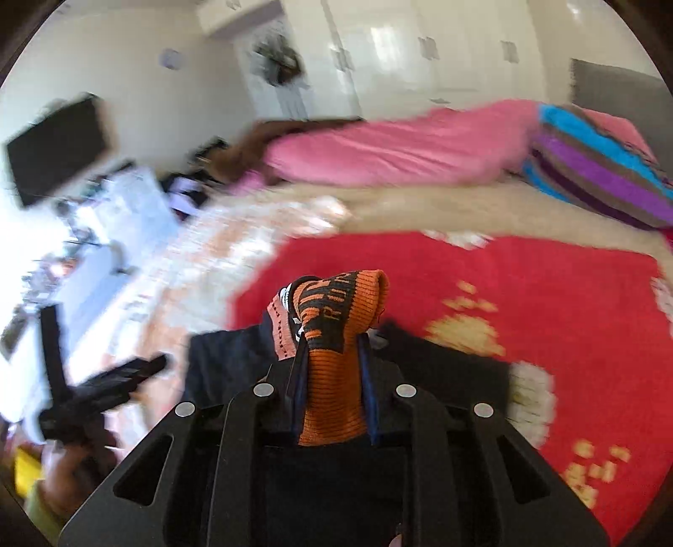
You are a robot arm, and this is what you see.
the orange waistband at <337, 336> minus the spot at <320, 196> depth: -25 inches.
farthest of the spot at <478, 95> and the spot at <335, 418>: The spot at <478, 95>.
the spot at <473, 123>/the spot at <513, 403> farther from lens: The spot at <473, 123>.
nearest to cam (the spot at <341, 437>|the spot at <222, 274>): The spot at <341, 437>.
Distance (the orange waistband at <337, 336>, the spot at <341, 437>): 2 inches.
